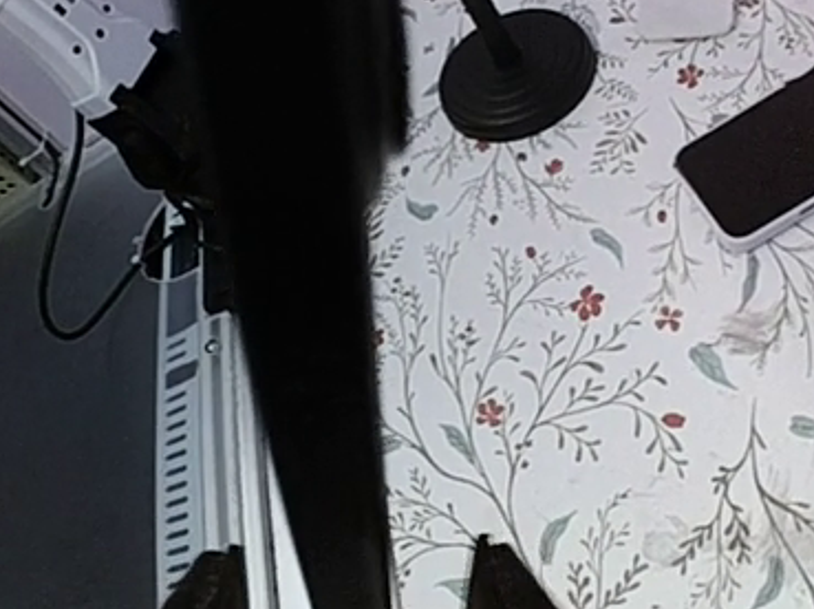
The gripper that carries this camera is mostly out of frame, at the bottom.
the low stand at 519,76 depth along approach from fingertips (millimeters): 409
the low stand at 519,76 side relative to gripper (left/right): right
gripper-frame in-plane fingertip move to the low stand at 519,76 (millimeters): right by 118, down by 48
